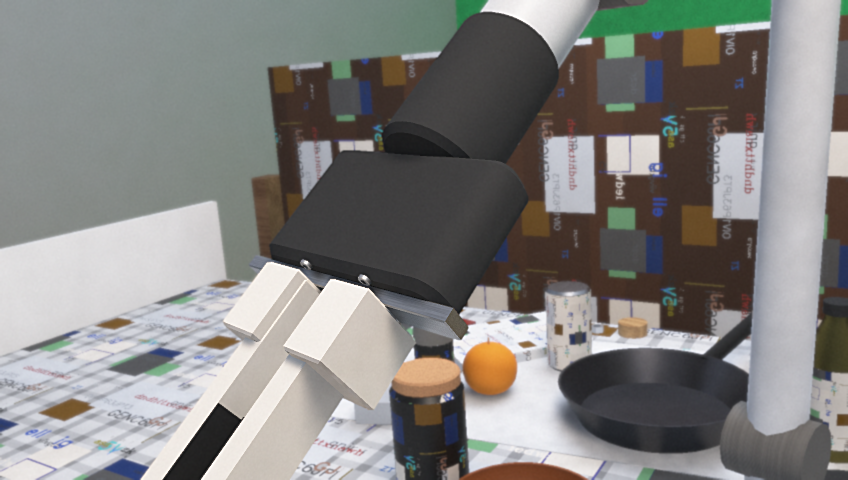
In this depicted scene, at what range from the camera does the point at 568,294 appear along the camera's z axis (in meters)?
1.055

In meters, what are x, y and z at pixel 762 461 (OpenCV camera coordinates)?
(0.248, 0.162, 0.543)

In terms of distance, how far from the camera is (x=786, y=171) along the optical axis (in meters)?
0.511

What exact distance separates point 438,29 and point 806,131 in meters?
4.845

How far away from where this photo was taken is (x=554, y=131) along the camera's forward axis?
4.992 ft

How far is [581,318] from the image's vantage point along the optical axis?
1064 mm

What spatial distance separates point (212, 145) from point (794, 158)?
392.0 centimetres

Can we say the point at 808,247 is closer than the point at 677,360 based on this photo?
Yes

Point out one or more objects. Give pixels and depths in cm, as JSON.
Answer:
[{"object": "jar", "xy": [429, 421], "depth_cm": 72.8}, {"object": "can", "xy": [568, 323], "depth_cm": 106.3}]

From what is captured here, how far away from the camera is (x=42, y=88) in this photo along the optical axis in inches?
138.60

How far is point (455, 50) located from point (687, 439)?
26.14 inches

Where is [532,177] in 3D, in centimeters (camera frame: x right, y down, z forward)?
(23.0, -13.2, 157.0)

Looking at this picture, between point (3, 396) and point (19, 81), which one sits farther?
point (19, 81)

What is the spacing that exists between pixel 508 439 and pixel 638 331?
1.308 ft

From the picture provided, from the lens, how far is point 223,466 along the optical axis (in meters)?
0.231

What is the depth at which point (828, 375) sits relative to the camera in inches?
30.76

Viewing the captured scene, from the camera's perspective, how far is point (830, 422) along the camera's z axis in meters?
0.790

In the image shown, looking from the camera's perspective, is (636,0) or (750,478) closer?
(636,0)
